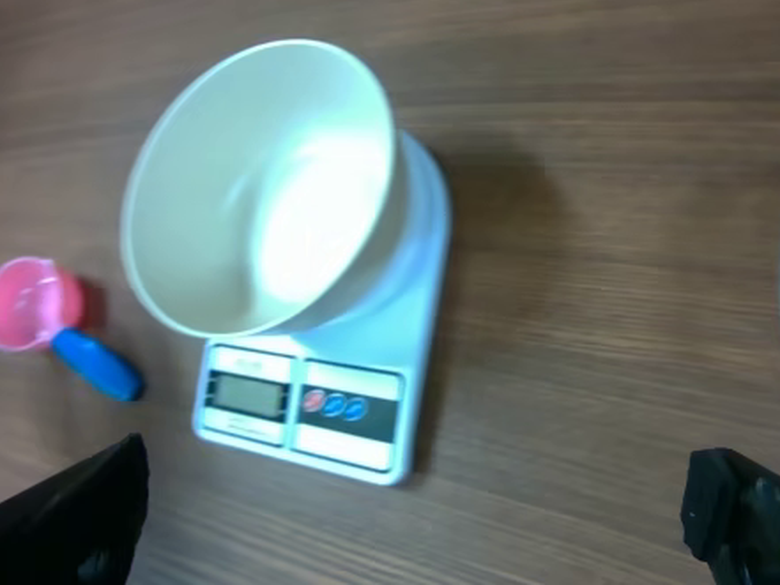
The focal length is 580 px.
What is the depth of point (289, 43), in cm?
31.2
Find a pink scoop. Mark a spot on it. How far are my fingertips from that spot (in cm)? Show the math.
Where the fingertips would meet: at (424, 476), depth ≈ 9.5 cm
Pink scoop: at (29, 308), depth ≈ 47.7 cm
Forward = object depth − fingertip depth = 47.7 − 9.5 = 38.2 cm
Right of the fingertips ≈ -33.2 cm
Down from the fingertips ≈ 0.1 cm
Straight-line distance = √(forward² + right² + down²) = √(38.2² + (-33.2)² + 0.1²) = 50.6 cm
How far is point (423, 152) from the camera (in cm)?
36.1
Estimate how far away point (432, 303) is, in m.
0.334
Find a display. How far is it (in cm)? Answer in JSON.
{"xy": [248, 396], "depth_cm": 36.0}
